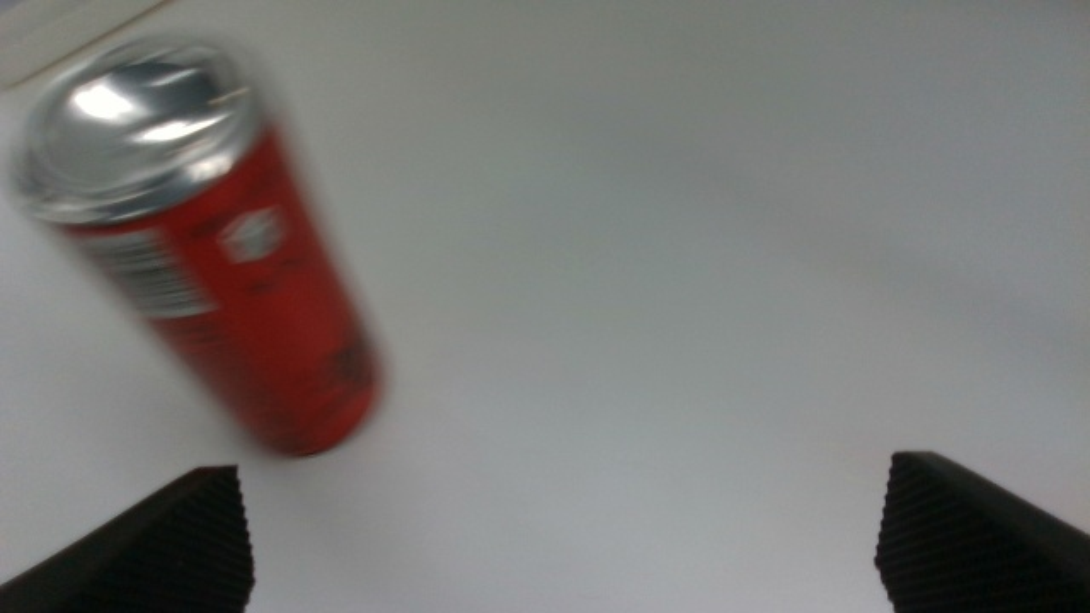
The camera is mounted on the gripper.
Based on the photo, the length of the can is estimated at fourteen centimetres.
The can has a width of six centimetres.
